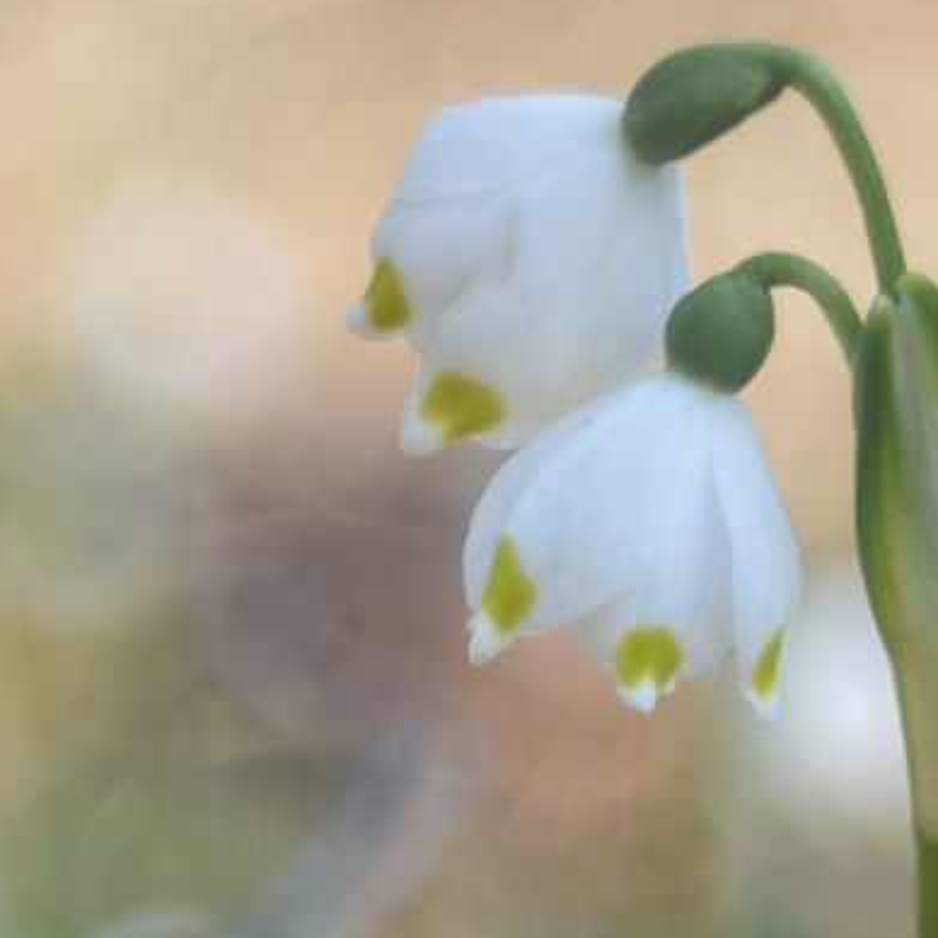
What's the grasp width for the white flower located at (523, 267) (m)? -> 0.019
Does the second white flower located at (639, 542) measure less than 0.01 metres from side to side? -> no
